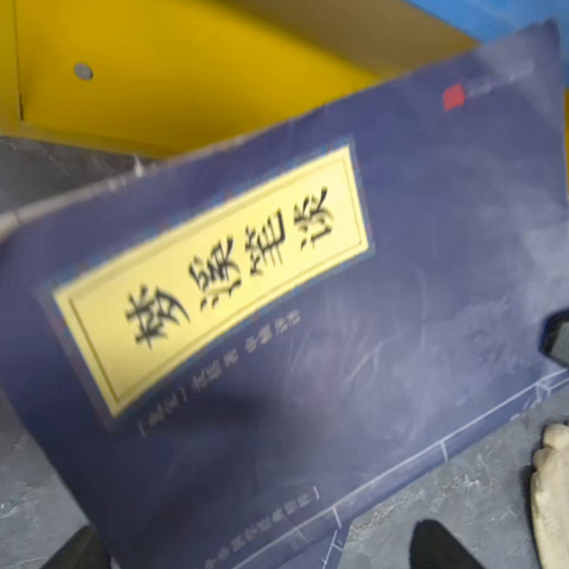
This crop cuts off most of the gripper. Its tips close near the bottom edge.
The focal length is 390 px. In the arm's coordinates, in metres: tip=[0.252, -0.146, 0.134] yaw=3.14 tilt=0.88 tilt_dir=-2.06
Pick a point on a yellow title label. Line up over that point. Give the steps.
Yellow title label: pixel (152, 305)
Going straight down, the gripper lands at: (131, 499)
Offset right in the picture ~ -0.030 m, after correcting for the viewing angle (in raw pixels, the point is right of the landing spot)
Offset up in the picture ~ 0.052 m
Picture right, in the arm's axes = (cos(yaw), sin(yaw)) = (cos(3.14), sin(3.14)) = (-1.000, 0.002)
Picture up, in the arm's axes = (-sin(yaw), cos(yaw)) = (-0.002, -1.000)
Move = offset right * picture right + offset up * picture up = -0.030 * (-1.000, 0.002) + 0.052 * (-0.002, -1.000) = (0.030, -0.052) m
Target = tip + move = (0.252, -0.146) + (0.030, -0.052) = (0.282, -0.198) m
Length of the move = sqrt(0.030**2 + (-0.052)**2) = 0.060 m
Lined up to begin with (within 0.02 m)? 0.060 >= 0.02, so no
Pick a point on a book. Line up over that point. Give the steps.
Book: pixel (252, 327)
Going straight down, the gripper lands at: (131, 499)
Offset right in the picture ~ 0.001 m
Offset up in the picture ~ 0.053 m
Picture right, in the arm's axes = (cos(yaw), sin(yaw)) = (cos(3.14), sin(3.14)) = (-1.000, 0.002)
Picture up, in the arm's axes = (-sin(yaw), cos(yaw)) = (-0.002, -1.000)
Move = offset right * picture right + offset up * picture up = 0.001 * (-1.000, 0.002) + 0.053 * (-0.002, -1.000) = (-0.001, -0.053) m
Target = tip + move = (0.252, -0.146) + (-0.001, -0.053) = (0.251, -0.199) m
Length of the move = sqrt((-0.001)**2 + (-0.053)**2) = 0.053 m
Lined up to begin with (within 0.02 m)? 0.053 >= 0.02, so no
